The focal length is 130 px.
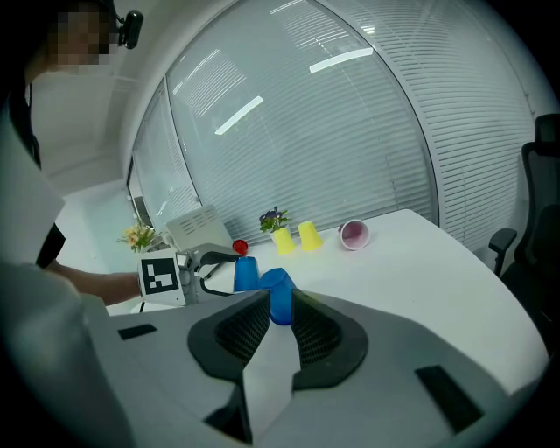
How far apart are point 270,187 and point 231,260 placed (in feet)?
1.192

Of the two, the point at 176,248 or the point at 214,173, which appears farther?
the point at 214,173

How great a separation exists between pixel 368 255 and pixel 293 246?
24.6 cm

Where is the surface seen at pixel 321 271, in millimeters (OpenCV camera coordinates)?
(92, 109, 281)

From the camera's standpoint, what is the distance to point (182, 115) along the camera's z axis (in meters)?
0.573

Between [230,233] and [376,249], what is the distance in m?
0.694

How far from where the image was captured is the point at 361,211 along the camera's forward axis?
1.464ft

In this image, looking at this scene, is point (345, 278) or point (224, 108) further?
point (224, 108)

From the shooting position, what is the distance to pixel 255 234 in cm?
66.8

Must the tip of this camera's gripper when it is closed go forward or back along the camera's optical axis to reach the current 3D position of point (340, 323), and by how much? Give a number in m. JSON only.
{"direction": "back", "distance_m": 0.051}

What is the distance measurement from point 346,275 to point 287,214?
37.0 centimetres

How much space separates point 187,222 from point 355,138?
0.685 metres

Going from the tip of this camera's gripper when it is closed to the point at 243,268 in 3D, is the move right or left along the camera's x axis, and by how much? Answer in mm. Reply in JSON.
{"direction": "left", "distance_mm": 71}

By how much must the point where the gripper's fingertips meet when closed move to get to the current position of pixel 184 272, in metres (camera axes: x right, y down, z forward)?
(-0.159, 0.031, 0.084)

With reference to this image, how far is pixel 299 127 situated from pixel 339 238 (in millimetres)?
419

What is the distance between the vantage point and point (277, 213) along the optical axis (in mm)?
489

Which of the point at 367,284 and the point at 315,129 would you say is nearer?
the point at 367,284

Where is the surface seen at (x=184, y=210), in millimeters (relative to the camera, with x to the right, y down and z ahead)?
(-694, -94, 827)

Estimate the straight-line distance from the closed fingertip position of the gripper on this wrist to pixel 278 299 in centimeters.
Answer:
9.0

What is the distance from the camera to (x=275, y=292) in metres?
0.175

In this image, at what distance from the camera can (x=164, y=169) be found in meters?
0.795

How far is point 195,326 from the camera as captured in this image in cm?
4.6

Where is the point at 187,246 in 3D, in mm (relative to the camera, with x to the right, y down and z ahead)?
(-344, 85, 428)

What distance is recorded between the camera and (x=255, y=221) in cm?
64.1

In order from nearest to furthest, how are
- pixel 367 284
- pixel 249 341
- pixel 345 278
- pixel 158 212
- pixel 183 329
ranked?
pixel 183 329 < pixel 249 341 < pixel 367 284 < pixel 345 278 < pixel 158 212

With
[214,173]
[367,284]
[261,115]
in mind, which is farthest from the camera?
[214,173]

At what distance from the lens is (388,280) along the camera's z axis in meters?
0.176
